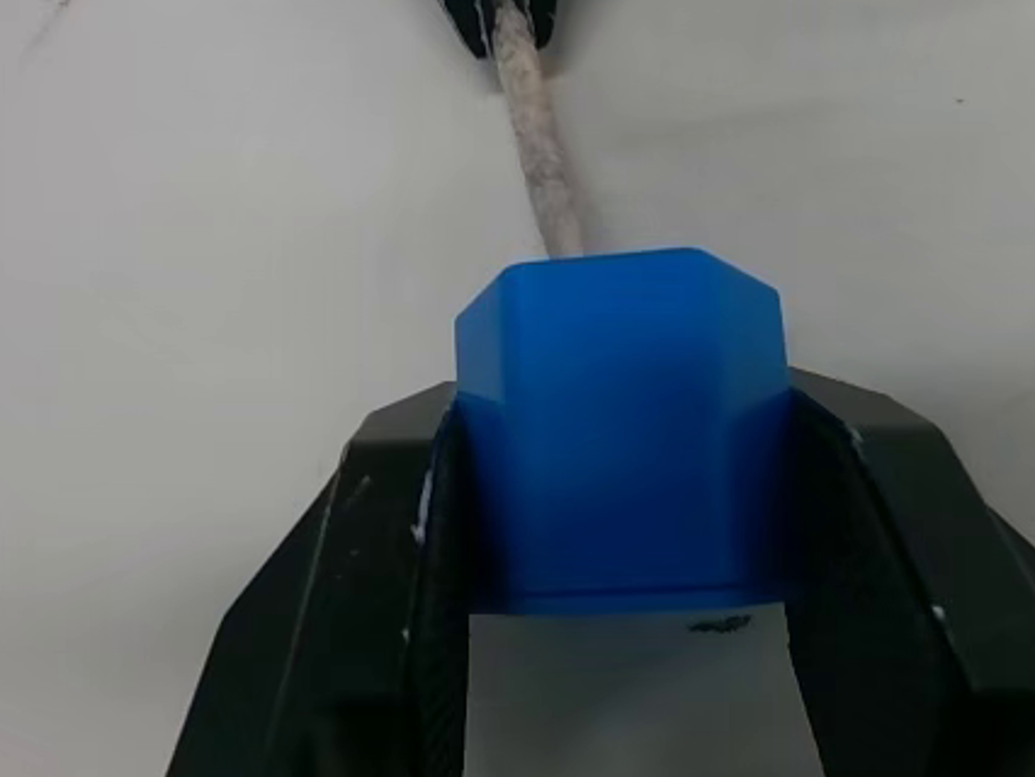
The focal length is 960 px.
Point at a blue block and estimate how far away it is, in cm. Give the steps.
Location: (625, 377)
Edges: (618, 254), (628, 609)
Apparent size = sqrt((628 - 618)^2 + (609 - 254)^2) = 355 px
Physical size ≈ 2.8 cm
Depth = focal length * physical size / apparent size = 960 * 2.8 / 355 = 7.6 cm
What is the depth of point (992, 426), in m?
0.100
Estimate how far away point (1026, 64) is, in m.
0.113
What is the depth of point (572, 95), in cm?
11.7
